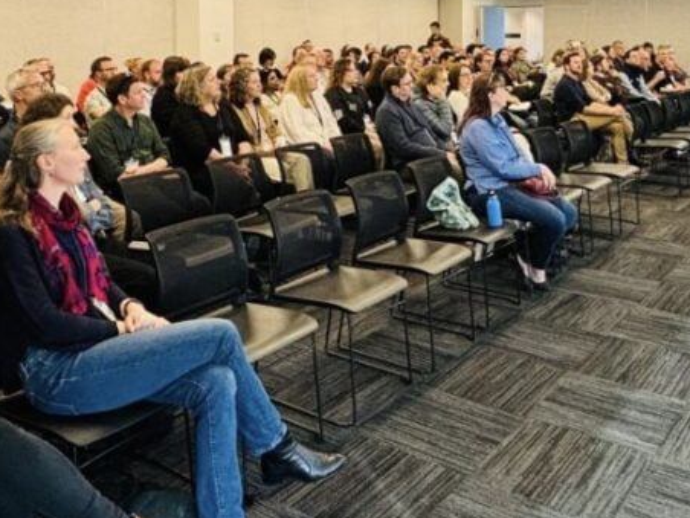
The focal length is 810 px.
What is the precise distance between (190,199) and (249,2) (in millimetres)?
9692

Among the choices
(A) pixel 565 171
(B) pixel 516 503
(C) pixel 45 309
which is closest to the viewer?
(C) pixel 45 309

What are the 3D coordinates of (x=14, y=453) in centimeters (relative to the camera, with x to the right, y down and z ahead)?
(-77, 44, 187)

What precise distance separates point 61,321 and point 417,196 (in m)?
2.46

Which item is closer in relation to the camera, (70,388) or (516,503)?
(70,388)

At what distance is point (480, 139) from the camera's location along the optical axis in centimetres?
468

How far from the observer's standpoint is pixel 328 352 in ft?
13.3

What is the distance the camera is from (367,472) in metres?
2.97

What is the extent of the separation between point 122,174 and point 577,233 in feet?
11.6

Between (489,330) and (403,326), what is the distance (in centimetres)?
47

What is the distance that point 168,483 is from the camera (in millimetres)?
2860

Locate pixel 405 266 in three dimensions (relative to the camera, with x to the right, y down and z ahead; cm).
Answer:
(27, 3, 373)

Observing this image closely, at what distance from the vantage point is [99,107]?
21.8 ft

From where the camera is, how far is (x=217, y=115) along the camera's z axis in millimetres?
5435

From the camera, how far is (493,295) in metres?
4.90

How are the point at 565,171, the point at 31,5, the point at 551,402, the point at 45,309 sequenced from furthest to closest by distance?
the point at 31,5 → the point at 565,171 → the point at 551,402 → the point at 45,309

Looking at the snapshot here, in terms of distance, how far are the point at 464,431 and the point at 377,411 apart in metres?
0.38

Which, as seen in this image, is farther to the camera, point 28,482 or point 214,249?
point 214,249

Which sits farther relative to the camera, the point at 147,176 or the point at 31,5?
the point at 31,5

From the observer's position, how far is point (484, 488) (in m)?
2.88

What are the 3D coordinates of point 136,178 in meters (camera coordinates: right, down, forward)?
(-1.03, -0.40, 3.91)

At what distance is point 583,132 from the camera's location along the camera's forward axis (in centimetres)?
639

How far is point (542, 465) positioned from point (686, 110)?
24.8 feet
